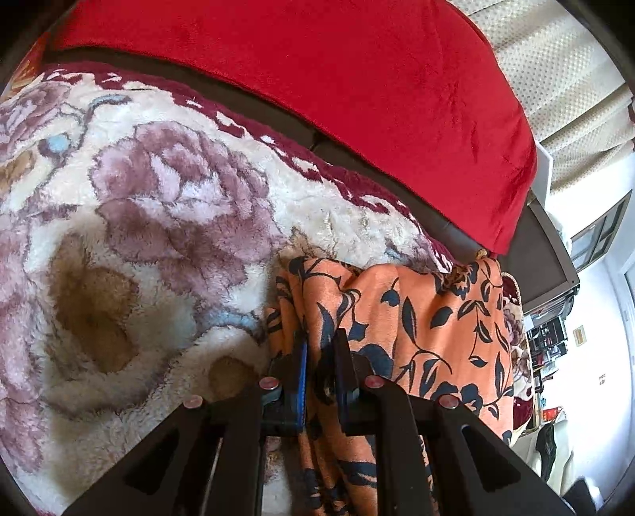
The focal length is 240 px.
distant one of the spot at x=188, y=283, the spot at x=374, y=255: The spot at x=374, y=255.
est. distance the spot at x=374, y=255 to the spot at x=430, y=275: 7.4 centimetres.
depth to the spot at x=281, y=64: 22.2 centimetres.
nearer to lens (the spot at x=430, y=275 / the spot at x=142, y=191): The spot at x=142, y=191.
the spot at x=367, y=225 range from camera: 25.3 centimetres.
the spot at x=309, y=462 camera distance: 9.0 centimetres.
